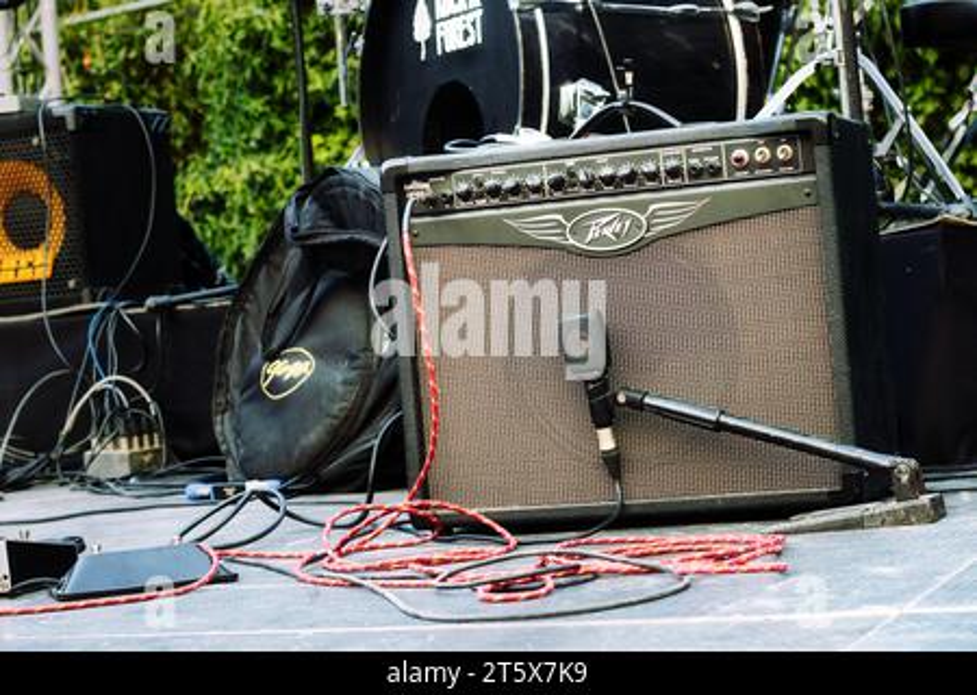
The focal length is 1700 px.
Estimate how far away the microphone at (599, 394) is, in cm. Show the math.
Edges: (595, 309), (612, 479)
Real span across the line of sight ≈ 19.4 cm
Span in the image = sqrt((612 - 595)^2 + (479 - 309)^2) = 171 px
Depth = focal length * real span / span in the image = 1700 * 19.4 / 171 = 192.9 cm
